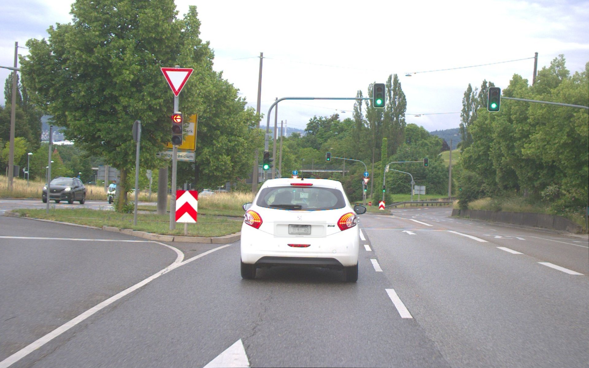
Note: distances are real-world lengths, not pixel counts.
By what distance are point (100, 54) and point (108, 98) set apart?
1.59 m

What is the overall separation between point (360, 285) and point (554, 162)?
163ft

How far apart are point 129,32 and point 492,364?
33.0m

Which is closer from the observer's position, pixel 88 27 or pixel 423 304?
pixel 423 304

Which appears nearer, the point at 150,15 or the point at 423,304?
the point at 423,304

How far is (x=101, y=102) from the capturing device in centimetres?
3785

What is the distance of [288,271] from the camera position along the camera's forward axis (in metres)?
14.6

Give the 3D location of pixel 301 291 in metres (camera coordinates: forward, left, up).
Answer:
(13.94, -0.11, -1.47)

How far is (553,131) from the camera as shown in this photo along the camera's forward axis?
176 ft

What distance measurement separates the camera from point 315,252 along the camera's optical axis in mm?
13804

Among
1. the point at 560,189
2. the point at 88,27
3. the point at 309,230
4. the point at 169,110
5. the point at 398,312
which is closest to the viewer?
the point at 398,312

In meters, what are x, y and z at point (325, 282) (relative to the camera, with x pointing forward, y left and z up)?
(14.82, -0.46, -1.43)

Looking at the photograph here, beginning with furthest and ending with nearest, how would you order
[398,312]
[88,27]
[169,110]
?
[169,110]
[88,27]
[398,312]

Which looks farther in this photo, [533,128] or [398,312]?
[533,128]

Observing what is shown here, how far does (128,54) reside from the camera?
1479 inches

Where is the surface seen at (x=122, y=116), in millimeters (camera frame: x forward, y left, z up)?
(38443, 6221, 2307)

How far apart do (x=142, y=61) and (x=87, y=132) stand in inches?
126

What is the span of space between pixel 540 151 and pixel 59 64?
27.7m

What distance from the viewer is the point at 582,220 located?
175ft

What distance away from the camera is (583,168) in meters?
52.9

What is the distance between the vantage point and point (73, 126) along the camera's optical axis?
1549 inches

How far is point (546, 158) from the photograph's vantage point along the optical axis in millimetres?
62301

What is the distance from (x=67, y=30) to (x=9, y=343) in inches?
1218
